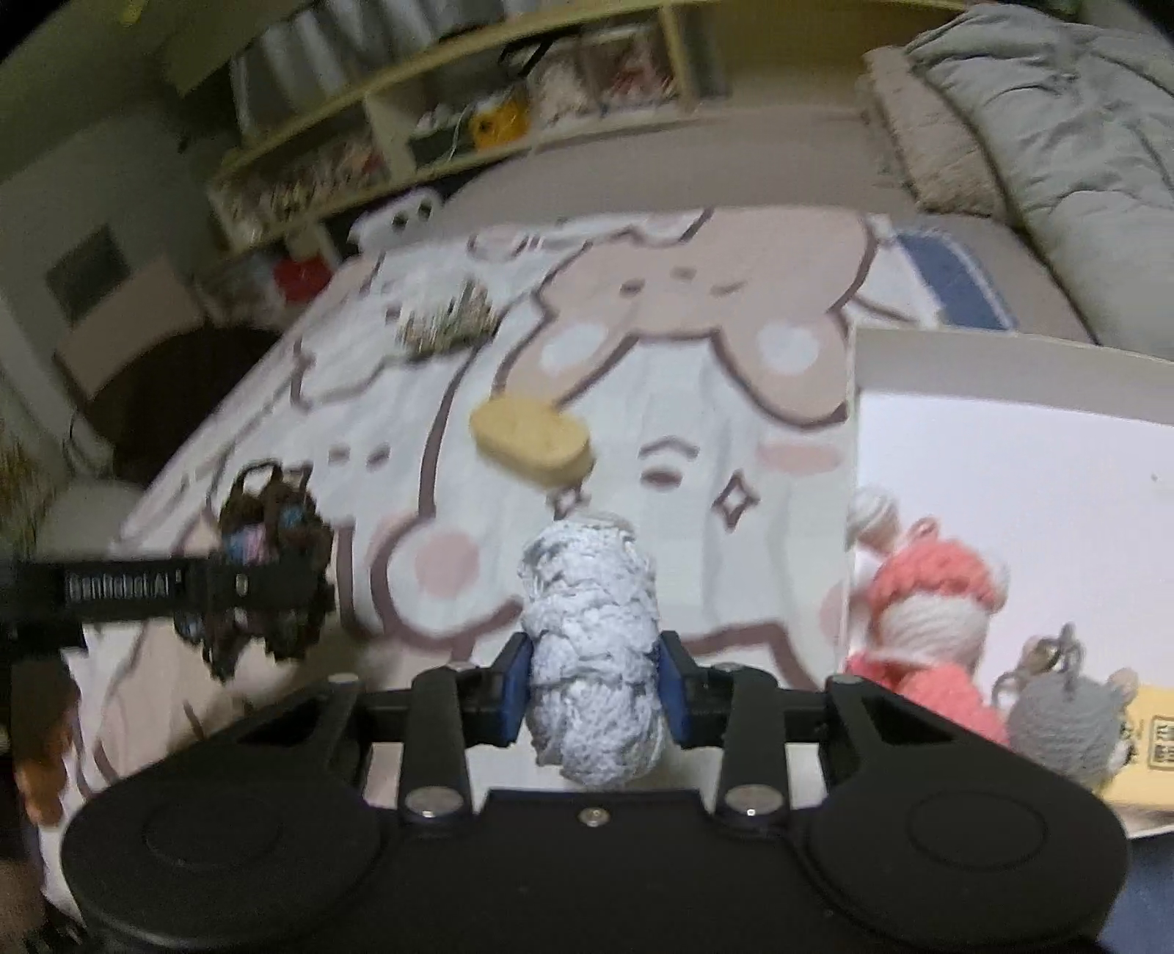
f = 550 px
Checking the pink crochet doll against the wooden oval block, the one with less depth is the pink crochet doll.
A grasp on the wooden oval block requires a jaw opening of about 5.2 cm.
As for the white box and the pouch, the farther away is the white box.
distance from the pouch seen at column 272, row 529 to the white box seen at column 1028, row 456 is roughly 39.1 cm
